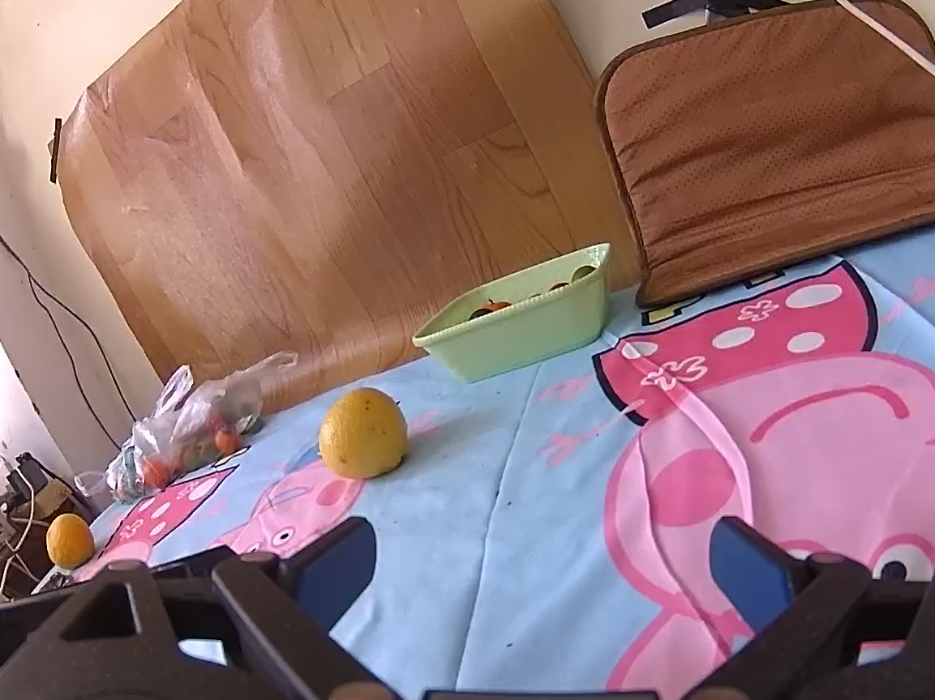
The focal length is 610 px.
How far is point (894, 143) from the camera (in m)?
0.504
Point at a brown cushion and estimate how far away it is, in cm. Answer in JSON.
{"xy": [773, 138], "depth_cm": 53.0}
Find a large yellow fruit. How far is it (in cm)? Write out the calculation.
Location: (362, 430)
Edge pixels: (362, 388), (362, 478)
Size in pixels = 478 - 388 = 90 px
Actual size ≈ 6.1 cm
Distance = focal length × actual size / size in pixels = 610 × 6.1 / 90 = 41.3 cm
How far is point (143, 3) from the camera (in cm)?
55.1
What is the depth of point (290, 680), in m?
0.060
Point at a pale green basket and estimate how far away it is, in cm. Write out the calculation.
Location: (538, 328)
Edge pixels: (428, 352), (606, 288)
Size in pixels = √((606 - 428)² + (352 - 288)²) = 189 px
Actual size ≈ 15.3 cm
Distance = focal length × actual size / size in pixels = 610 × 15.3 / 189 = 49.4 cm
